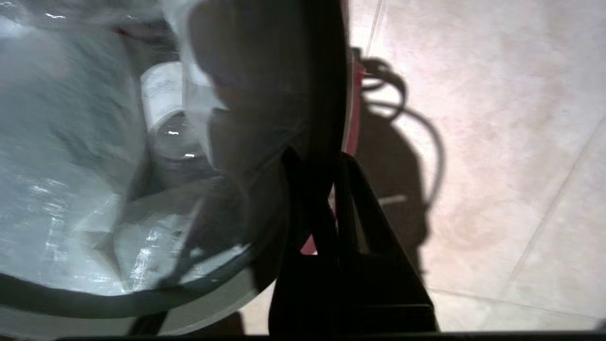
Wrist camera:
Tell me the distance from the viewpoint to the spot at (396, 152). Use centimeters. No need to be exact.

That's 40 cm.

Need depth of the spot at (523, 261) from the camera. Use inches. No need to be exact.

The spot at (523, 261) sits about 18 in away.

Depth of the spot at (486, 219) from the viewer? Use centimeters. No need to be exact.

Approximately 44 cm.

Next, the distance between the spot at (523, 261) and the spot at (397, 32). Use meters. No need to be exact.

~0.39 m

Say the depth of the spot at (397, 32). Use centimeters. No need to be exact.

I'd estimate 34 cm.

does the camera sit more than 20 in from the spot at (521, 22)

no

